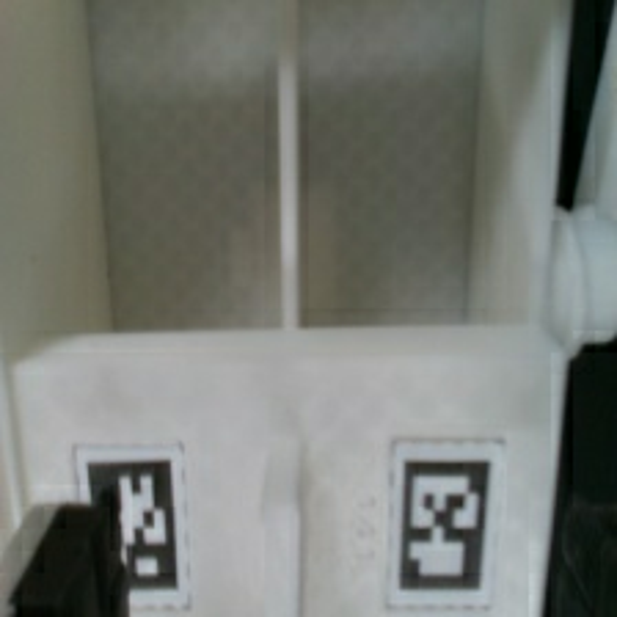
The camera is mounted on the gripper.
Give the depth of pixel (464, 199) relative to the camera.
Pixel (464, 199) is at a depth of 15.2 centimetres.
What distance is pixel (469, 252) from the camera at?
In camera coordinates, pixel (469, 252) has a depth of 15.5 centimetres.
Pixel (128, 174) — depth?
The distance from the camera to pixel (128, 174) is 15.2 centimetres.
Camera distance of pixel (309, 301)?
The distance from the camera to pixel (309, 301) is 15.7 centimetres.
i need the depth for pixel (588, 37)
Relative to the camera, pixel (588, 37) sits at a depth of 14.3 centimetres.
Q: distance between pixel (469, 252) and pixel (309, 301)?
Pixel (309, 301) lies at a distance from pixel (469, 252) of about 5.8 centimetres.
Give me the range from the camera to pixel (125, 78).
In camera coordinates, pixel (125, 78) has a depth of 14.7 centimetres.
